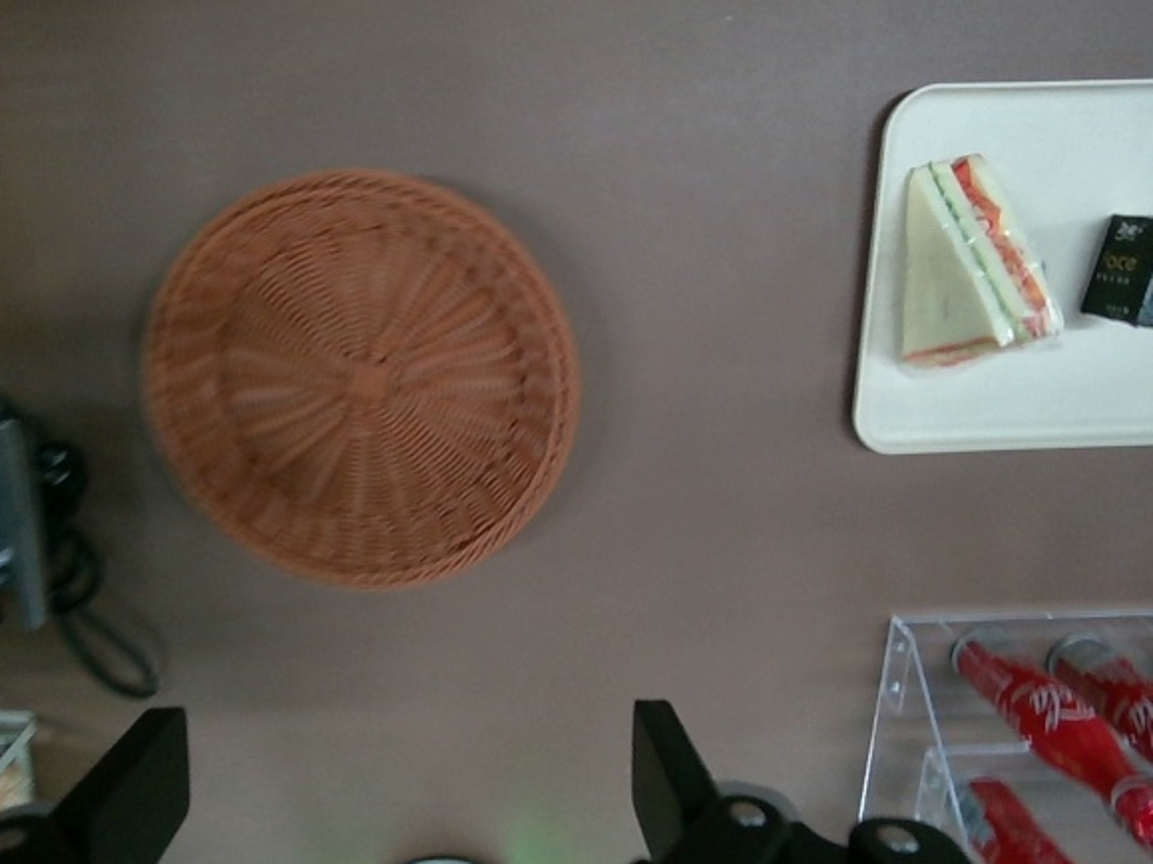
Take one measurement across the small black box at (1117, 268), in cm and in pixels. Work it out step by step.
Actual size ≈ 7.5 cm
Edges: (1117, 216), (1117, 319)
Size in the image = 319 − 216 = 103 px
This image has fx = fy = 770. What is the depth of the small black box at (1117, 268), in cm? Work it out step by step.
Distance = focal length × actual size / size in the image = 770 × 7.5 / 103 = 56.1 cm
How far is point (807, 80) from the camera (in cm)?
52.3
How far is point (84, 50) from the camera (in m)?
0.50
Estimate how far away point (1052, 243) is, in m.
0.56
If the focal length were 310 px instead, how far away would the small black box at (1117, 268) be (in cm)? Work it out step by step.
Distance = focal length × actual size / size in the image = 310 × 7.5 / 103 = 22.6 cm
